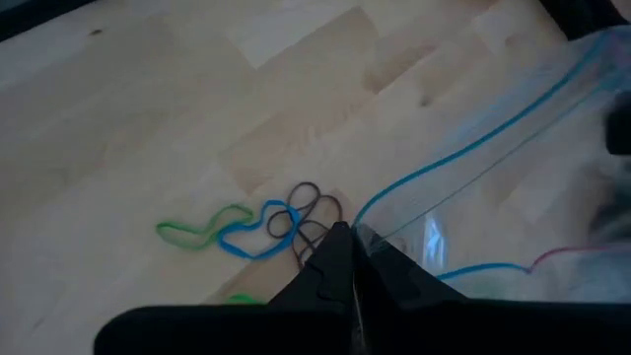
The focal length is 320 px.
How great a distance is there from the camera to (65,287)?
22.3cm

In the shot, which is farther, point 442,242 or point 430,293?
point 442,242

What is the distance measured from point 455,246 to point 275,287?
0.180 m

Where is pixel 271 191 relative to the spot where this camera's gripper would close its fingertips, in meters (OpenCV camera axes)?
(-0.051, -0.007, 0.165)

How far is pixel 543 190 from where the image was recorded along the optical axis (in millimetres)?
358

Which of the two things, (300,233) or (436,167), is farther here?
(436,167)

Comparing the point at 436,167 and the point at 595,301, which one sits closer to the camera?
the point at 436,167

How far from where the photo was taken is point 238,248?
258 mm

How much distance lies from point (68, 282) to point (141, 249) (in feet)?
0.165

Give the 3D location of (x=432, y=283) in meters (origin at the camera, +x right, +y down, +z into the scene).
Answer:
(0.022, 0.021, 0.063)

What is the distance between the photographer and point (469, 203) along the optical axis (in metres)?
0.327

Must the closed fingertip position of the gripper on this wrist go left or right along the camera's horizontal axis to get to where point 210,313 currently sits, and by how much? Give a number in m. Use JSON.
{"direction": "left", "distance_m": 0.022}

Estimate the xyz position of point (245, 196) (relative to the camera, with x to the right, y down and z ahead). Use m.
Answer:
(-0.062, 0.015, 0.267)

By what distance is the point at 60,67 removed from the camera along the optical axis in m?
0.246

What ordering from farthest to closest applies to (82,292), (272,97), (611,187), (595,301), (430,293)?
(611,187), (595,301), (272,97), (82,292), (430,293)

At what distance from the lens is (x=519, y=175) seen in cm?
35.1

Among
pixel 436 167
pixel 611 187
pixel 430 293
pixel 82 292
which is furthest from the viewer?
pixel 611 187

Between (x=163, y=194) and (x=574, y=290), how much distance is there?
0.425m

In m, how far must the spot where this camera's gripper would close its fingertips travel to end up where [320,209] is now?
0.175

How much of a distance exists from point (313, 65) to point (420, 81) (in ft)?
0.383

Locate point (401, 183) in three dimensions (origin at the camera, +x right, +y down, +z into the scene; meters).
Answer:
(0.080, 0.005, 0.310)

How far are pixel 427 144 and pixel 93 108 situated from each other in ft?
0.977

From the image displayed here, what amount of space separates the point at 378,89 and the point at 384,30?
0.069 meters

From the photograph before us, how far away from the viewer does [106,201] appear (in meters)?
0.239

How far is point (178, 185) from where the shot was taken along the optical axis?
255 millimetres

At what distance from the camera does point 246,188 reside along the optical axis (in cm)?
26.9

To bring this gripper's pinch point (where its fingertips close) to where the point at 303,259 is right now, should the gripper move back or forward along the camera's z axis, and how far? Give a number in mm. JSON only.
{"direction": "forward", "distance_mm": 162}
